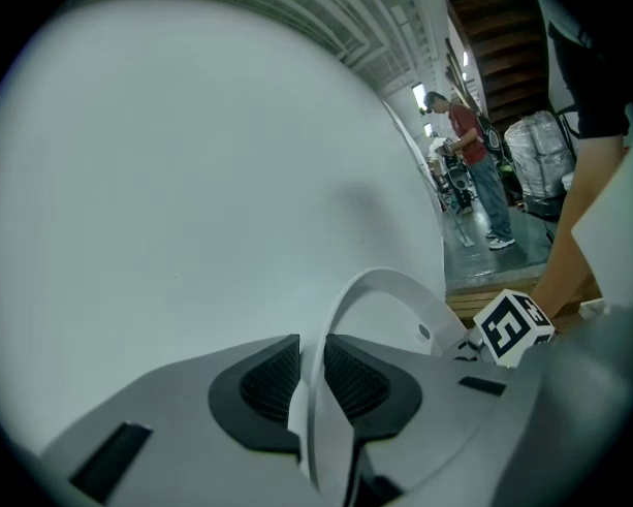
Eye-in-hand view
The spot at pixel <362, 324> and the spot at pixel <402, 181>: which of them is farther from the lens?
spot at pixel <402, 181>
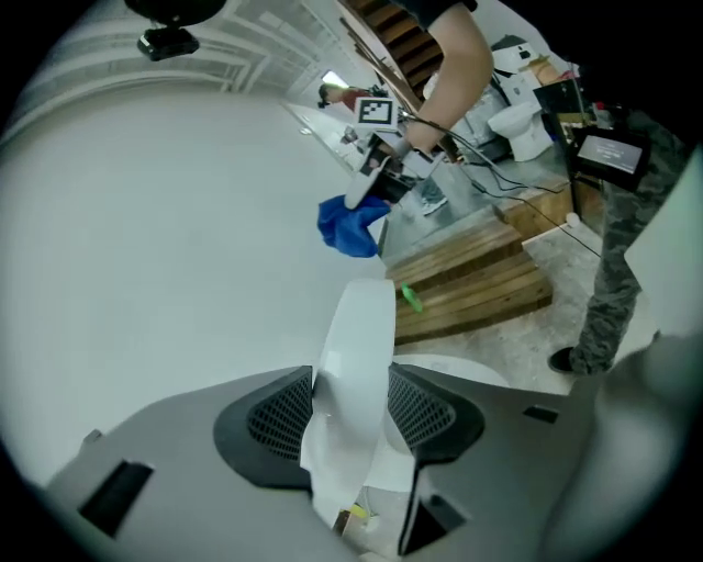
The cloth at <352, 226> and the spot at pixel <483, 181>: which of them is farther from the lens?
spot at pixel <483, 181>
